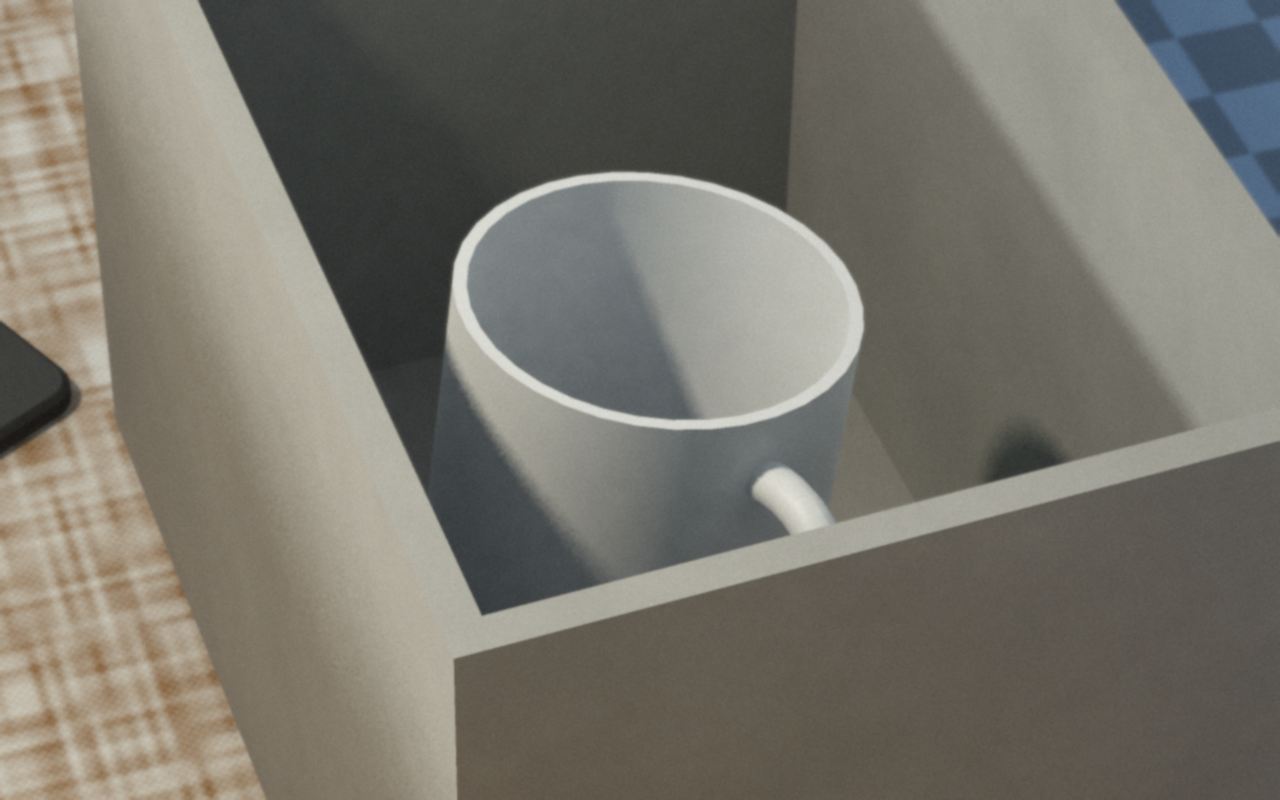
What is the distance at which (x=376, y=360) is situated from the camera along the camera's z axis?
1175mm

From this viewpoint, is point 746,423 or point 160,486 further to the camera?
point 160,486

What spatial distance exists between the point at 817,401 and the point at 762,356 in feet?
0.23

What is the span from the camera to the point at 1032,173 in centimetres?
100.4

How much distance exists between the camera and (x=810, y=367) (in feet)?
3.23

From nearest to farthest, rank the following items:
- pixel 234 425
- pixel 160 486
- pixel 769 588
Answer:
1. pixel 769 588
2. pixel 234 425
3. pixel 160 486

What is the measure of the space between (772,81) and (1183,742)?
11.73 inches

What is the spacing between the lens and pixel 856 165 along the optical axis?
1125 millimetres

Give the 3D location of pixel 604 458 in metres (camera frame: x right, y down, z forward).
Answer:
(-0.008, 0.013, 0.921)

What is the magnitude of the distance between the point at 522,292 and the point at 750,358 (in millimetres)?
57

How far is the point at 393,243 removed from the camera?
1.15 meters

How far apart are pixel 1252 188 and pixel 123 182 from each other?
150.7 cm

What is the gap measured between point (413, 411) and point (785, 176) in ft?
0.40

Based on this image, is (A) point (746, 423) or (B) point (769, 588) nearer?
(B) point (769, 588)

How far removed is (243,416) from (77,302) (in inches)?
9.45

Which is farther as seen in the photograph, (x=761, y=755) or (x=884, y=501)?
(x=884, y=501)

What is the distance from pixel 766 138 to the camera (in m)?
1.17

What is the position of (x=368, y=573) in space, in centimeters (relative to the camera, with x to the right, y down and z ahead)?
(-5.5, 3.5, 87.4)

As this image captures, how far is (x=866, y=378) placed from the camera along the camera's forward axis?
115.9cm

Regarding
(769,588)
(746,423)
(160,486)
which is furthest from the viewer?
(160,486)

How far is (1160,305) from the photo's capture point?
94.8 cm

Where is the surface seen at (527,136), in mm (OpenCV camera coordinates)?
(-30, -70, 1137)

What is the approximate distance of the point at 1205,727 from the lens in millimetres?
916
